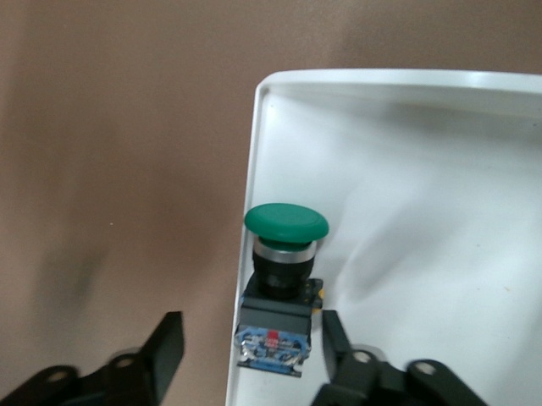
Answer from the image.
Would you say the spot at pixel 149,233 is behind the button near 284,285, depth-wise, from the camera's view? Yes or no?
yes

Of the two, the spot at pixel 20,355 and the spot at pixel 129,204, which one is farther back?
the spot at pixel 20,355

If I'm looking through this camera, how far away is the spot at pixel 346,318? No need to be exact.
187 mm

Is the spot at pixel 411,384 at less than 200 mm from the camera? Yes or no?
yes

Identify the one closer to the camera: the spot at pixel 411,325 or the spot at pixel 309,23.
the spot at pixel 411,325

